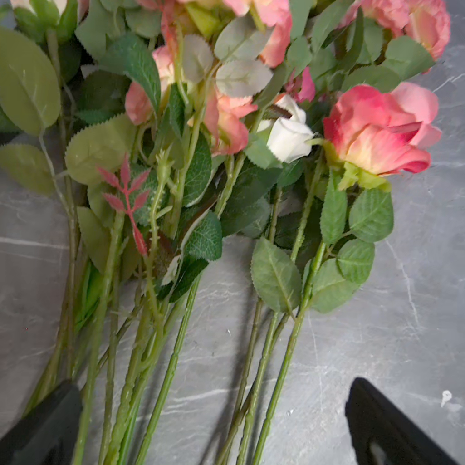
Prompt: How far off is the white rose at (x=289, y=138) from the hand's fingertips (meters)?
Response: 0.169 meters

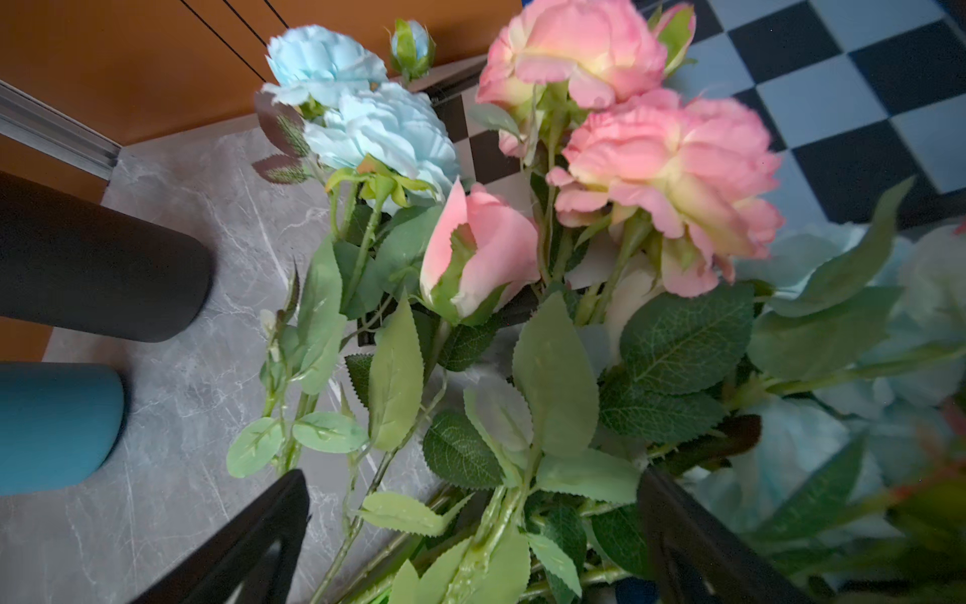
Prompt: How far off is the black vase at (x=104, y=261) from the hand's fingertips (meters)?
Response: 0.316 meters

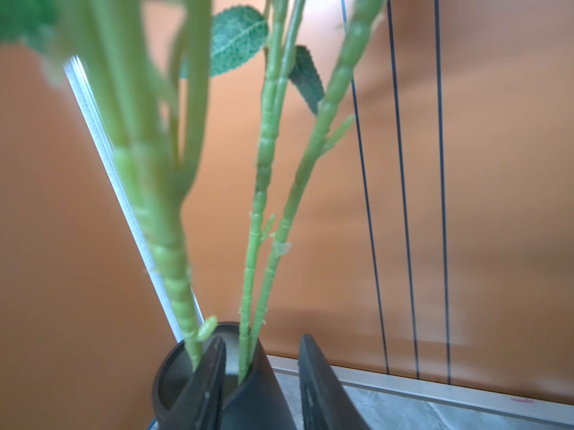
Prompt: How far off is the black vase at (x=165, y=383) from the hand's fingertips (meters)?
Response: 0.101 meters

